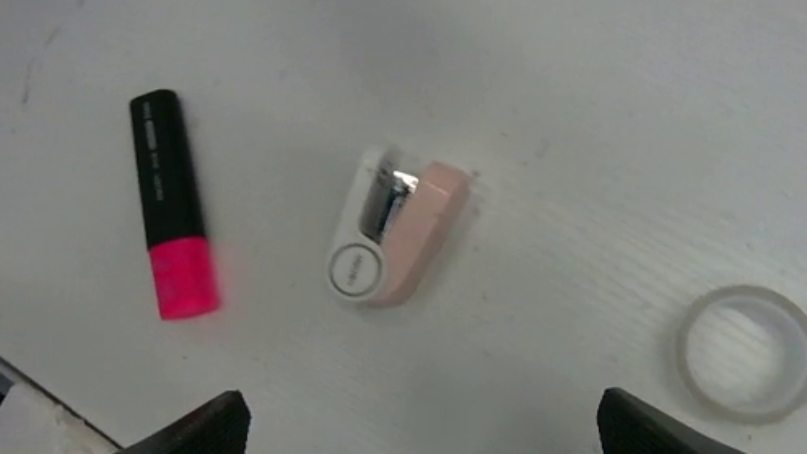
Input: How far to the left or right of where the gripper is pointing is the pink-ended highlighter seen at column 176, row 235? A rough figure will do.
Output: Left by 0.11 m
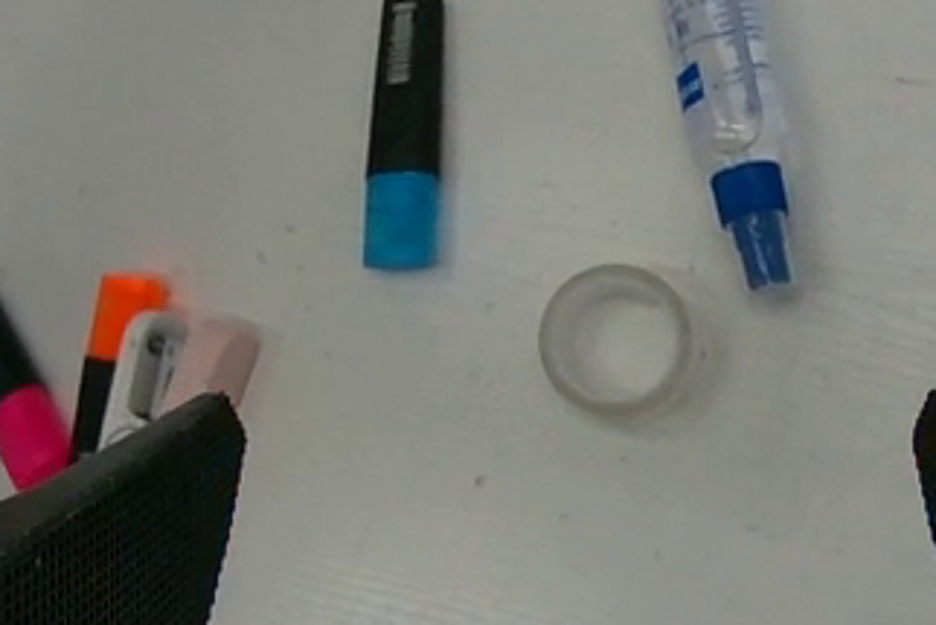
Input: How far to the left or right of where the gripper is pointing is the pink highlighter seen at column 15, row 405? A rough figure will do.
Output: Left by 0.22 m
